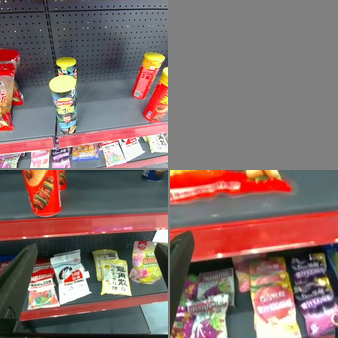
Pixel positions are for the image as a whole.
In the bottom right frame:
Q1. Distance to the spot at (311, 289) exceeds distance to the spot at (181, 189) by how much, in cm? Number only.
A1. 37.4

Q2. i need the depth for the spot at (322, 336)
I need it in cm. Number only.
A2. 59.0

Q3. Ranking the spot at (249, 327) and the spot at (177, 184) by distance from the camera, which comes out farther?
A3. spot at (249, 327)

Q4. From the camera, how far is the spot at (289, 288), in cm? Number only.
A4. 63.9

